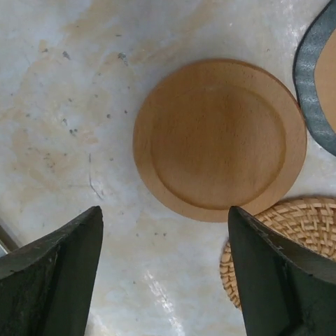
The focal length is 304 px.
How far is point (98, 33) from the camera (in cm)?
14.8
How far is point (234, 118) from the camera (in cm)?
15.4
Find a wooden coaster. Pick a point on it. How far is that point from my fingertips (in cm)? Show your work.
Where the fingertips would meet: at (165, 212), depth ≈ 14.9 cm
Wooden coaster: at (220, 139), depth ≈ 15.9 cm
Forward = object depth − fingertip depth = 15.9 − 14.9 = 1.0 cm
Right of the fingertips ≈ 2.8 cm
Down from the fingertips ≈ -3.6 cm
Straight-line distance = √(forward² + right² + down²) = √(1.0² + 2.8² + (-3.6)²) = 4.7 cm
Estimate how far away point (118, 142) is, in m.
0.171
